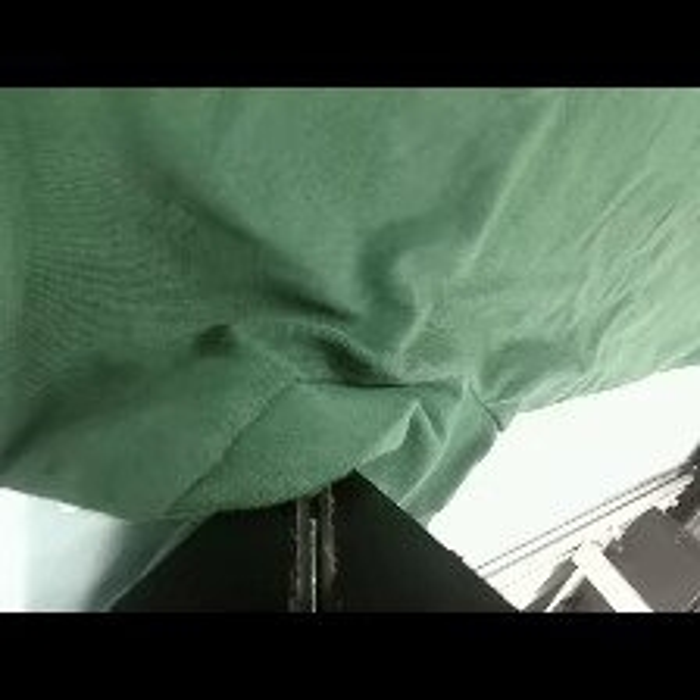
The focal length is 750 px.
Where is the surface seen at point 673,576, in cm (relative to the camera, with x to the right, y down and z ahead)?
(29.7, 18.4, 64.2)

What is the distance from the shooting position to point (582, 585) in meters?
0.700

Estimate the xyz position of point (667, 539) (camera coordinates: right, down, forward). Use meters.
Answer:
(0.303, 0.157, 0.667)

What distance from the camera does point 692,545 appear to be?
65.6 cm

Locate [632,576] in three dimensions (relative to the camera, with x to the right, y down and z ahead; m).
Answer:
(0.265, 0.186, 0.649)

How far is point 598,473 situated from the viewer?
0.505 m

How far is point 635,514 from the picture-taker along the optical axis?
670 mm

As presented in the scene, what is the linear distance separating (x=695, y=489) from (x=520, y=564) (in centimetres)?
31.9

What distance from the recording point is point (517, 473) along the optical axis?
394 mm

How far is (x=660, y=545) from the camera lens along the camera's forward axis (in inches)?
26.15

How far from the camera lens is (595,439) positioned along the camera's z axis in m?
0.450

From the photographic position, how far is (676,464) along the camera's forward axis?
667 mm

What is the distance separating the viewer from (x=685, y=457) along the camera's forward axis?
0.679m
